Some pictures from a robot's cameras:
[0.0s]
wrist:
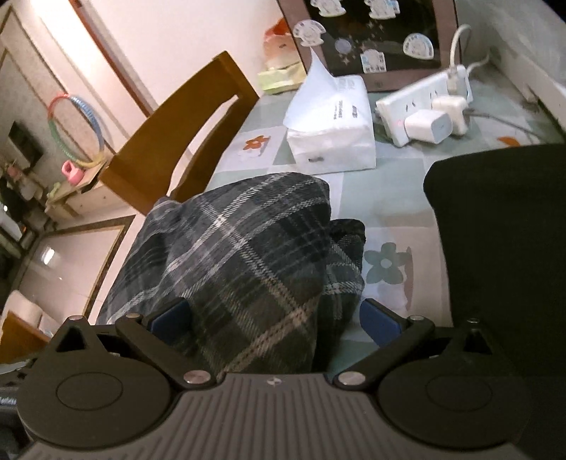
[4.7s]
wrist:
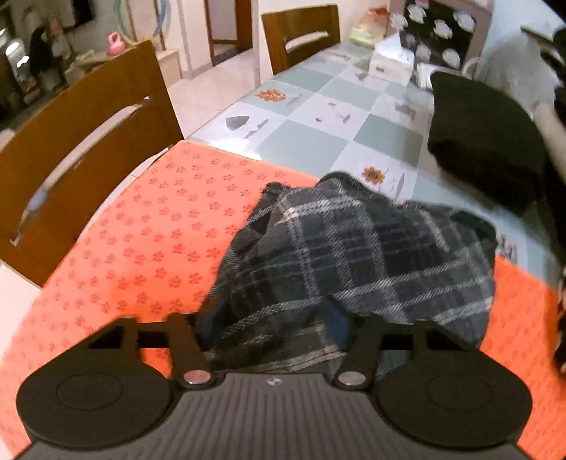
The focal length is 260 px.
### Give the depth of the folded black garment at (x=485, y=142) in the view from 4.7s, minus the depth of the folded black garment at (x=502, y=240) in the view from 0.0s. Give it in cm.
13.0 centimetres

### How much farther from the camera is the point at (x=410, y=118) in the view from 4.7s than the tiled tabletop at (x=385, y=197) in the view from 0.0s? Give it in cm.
14.1 centimetres

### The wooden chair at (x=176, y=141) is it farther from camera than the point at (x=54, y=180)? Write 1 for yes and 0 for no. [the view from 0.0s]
0

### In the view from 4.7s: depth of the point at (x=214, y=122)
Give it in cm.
35.3 centimetres

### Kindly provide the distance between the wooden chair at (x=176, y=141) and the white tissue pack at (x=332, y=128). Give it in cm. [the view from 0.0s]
27.2 centimetres

